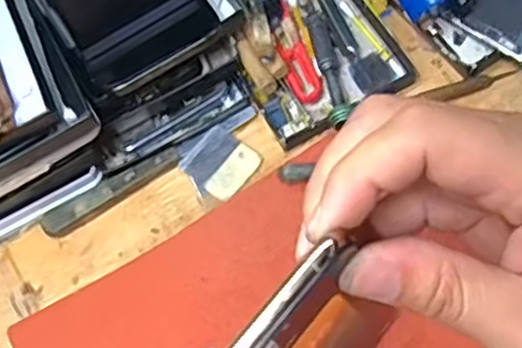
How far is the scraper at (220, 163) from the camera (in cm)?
40.6
